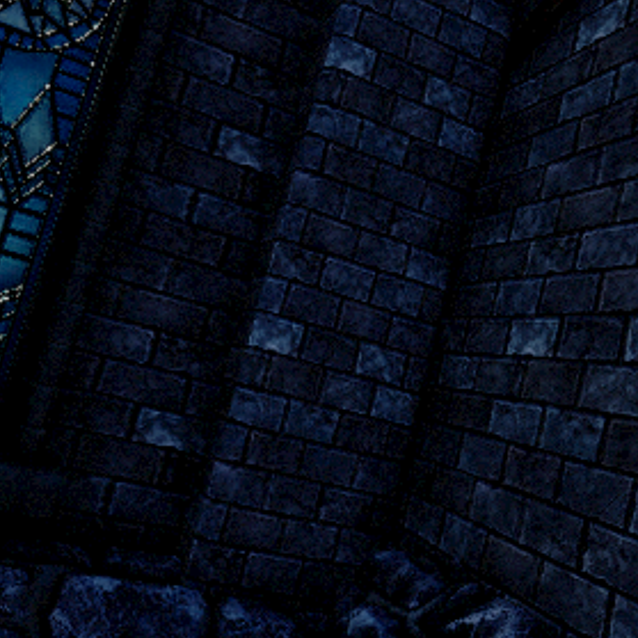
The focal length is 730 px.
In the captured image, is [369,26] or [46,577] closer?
[46,577]

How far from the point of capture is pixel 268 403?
3.59 metres

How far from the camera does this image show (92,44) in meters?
3.89

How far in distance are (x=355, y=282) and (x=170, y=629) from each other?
1832 mm

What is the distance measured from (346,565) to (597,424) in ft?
5.16

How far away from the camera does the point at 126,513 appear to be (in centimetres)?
365

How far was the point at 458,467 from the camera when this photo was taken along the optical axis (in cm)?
357

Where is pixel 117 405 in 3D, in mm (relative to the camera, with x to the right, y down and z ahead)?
(-990, 423, 3638)

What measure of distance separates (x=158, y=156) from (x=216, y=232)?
0.47 metres

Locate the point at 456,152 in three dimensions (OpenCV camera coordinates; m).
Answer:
(0.75, -0.91, 3.95)

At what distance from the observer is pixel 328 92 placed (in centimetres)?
372

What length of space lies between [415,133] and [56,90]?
1904mm

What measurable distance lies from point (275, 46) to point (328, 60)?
1.17 feet

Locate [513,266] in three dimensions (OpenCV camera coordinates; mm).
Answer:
(963, -265, 3595)

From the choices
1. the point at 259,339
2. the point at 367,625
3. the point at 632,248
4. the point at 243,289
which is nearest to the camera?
the point at 632,248

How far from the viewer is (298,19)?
3958mm

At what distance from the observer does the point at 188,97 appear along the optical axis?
3.76 metres

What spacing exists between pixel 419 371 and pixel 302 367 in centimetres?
65

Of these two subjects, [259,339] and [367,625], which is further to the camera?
[259,339]

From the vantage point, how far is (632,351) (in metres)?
2.70

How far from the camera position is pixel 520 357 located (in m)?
3.34

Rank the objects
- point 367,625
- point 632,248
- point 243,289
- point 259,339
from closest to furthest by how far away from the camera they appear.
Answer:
point 632,248
point 367,625
point 259,339
point 243,289

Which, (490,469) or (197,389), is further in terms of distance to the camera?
(197,389)
